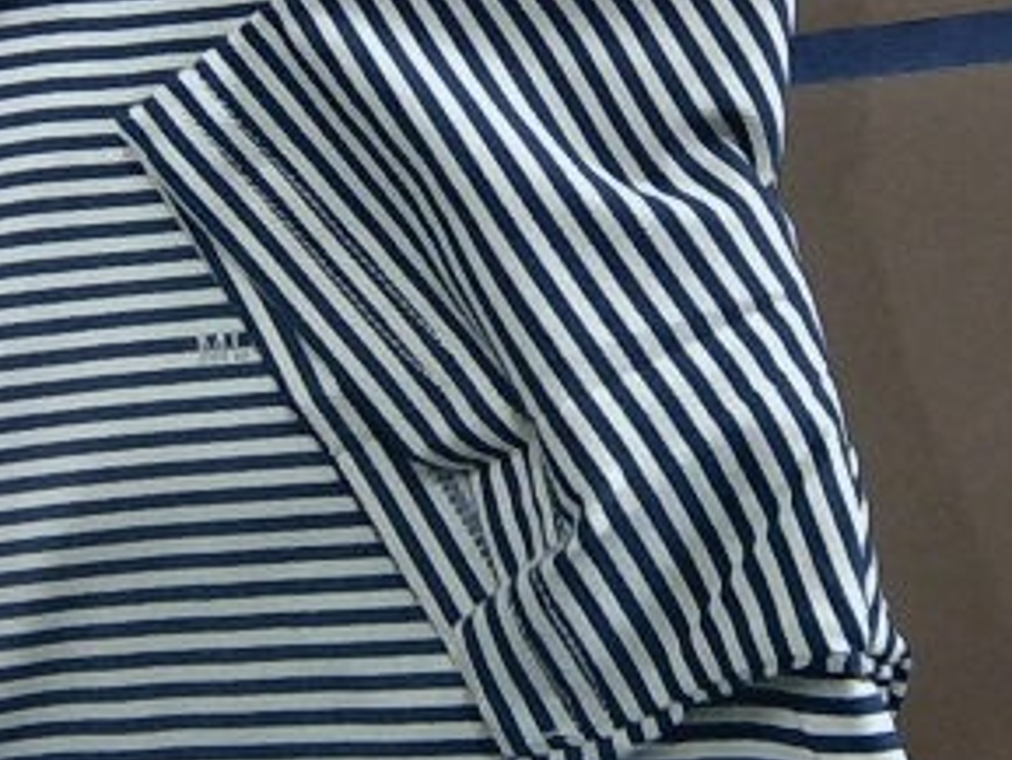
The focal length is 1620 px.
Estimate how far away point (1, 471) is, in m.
0.32
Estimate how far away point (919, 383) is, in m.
0.30
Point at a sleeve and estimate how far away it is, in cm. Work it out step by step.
Location: (481, 155)
Endpoints: (186, 223), (775, 167)
Span in the image = √((775 - 186)² + (223 - 167)²) = 592 px
Physical span ≈ 11.5 cm
Depth = focal length · physical span / span in the image = 1620 · 11.5 / 592 = 31.5 cm
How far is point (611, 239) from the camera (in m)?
0.29
